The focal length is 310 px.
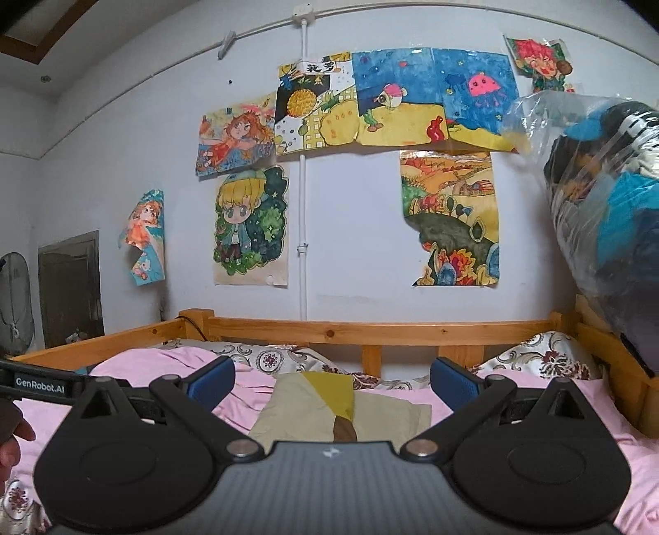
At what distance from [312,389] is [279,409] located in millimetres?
81

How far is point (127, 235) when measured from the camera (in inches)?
33.37

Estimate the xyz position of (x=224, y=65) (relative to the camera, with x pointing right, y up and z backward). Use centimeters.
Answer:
(-42.8, 86.2, -90.8)

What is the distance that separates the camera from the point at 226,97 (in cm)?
90.8

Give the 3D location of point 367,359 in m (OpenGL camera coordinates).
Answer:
(0.085, -0.190, -0.769)

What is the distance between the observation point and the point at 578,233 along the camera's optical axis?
44.2cm

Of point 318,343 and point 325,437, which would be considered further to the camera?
point 318,343

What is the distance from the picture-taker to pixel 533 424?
0.055 m

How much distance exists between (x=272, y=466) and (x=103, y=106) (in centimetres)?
195.3

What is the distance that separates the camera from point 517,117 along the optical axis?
0.600 meters

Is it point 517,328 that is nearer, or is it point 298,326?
point 517,328

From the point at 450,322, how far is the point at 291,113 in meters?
0.770

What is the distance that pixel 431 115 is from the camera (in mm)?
738

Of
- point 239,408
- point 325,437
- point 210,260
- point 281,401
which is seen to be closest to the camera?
point 325,437

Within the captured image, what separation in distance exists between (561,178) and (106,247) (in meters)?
1.650

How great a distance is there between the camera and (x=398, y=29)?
0.748m

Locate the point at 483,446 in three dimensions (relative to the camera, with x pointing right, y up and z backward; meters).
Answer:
(0.031, -0.034, -0.052)

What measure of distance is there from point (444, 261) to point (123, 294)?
1231mm

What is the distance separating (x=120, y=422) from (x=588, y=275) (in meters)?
0.646

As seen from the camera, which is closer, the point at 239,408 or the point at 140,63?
the point at 239,408

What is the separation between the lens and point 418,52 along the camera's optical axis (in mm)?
735

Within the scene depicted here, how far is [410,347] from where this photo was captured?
2.514 ft

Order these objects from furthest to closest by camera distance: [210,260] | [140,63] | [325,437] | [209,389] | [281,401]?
1. [140,63]
2. [210,260]
3. [281,401]
4. [325,437]
5. [209,389]
